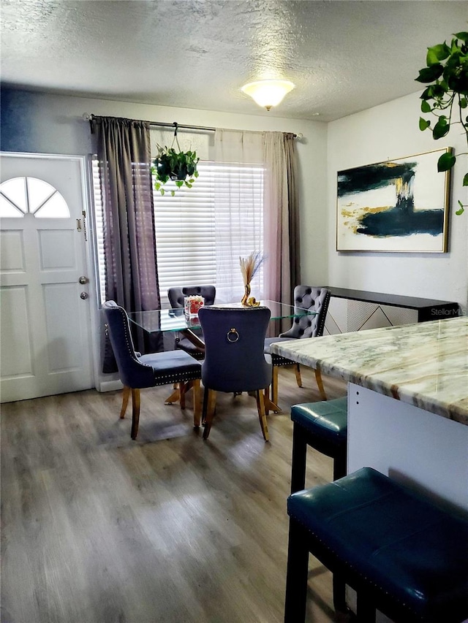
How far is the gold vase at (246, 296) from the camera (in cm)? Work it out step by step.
Edges: (248, 284), (244, 306)
Real span ≈ 18.3 cm
Span in the image = √((248 − 244)² + (306 − 284)²) = 22 px
Focal length ≈ 460 px
Distance from the camera = focal length × real span / span in the image = 460 × 18.3 / 22 = 382.6 cm
